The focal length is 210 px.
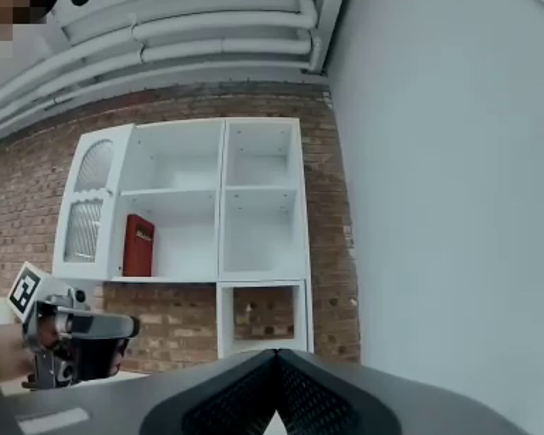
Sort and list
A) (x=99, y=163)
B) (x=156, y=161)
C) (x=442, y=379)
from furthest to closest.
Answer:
1. (x=156, y=161)
2. (x=99, y=163)
3. (x=442, y=379)

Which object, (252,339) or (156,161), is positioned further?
(156,161)

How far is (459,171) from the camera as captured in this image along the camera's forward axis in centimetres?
41.3

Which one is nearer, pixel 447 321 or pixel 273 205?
pixel 447 321

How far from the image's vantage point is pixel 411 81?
0.561 metres

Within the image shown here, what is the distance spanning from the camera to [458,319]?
37.4 centimetres

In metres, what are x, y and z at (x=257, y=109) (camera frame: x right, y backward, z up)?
(-0.089, -1.264, 0.664)

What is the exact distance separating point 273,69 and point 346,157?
86.5 cm

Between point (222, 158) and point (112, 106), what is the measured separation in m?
1.224

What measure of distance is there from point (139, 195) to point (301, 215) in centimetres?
61.7

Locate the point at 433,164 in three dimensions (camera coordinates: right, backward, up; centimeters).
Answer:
(44.4, -50.8, 16.1)

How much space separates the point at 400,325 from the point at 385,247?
0.965 ft

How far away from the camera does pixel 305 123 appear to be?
4.084ft

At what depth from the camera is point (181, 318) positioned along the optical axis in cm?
88.7

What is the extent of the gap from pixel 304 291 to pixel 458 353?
0.472 meters

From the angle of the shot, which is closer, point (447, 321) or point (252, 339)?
point (447, 321)

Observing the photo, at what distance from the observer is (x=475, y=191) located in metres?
0.367

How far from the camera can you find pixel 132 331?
205 mm

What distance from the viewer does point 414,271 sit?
0.570m

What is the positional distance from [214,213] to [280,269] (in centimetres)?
39.4

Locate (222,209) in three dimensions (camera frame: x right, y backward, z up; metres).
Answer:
(-0.169, -0.727, 0.028)

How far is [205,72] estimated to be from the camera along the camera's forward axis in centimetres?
133.6

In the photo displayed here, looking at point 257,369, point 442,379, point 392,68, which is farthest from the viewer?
point 392,68
